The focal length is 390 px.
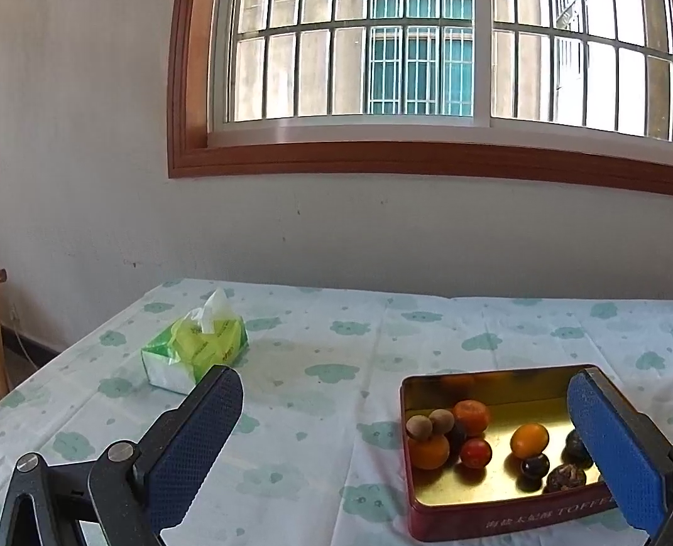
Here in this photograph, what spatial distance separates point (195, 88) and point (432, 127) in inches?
24.05

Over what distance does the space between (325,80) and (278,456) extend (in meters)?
0.938

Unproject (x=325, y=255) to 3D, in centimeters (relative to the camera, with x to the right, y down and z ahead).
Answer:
(-2.5, -3.9, 87.9)

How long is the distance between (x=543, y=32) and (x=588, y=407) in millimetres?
1052

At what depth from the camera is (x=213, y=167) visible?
34.73 inches

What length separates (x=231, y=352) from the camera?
50.3 centimetres

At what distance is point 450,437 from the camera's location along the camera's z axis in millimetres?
337

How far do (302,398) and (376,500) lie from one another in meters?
0.173

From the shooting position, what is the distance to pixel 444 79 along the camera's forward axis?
88.2 cm

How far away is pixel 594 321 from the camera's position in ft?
1.848

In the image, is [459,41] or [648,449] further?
[459,41]

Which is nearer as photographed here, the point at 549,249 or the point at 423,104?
the point at 549,249

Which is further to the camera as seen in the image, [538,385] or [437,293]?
[437,293]

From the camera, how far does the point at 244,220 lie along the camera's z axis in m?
0.909

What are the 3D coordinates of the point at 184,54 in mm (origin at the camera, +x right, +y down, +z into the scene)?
(-408, -533, 809)

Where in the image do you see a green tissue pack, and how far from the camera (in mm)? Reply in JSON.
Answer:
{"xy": [194, 348], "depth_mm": 458}

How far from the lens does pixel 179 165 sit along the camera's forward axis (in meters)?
0.907

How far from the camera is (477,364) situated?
0.492 meters
